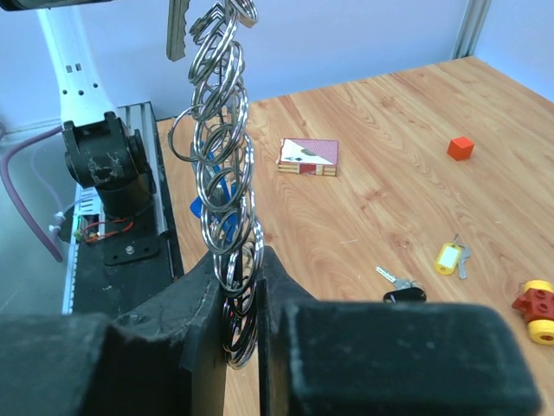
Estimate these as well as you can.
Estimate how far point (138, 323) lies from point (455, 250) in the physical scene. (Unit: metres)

0.463

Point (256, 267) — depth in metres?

0.113

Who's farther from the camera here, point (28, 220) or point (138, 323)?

point (28, 220)

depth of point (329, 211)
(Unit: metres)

0.523

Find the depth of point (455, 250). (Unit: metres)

0.463

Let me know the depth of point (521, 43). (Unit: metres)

0.746

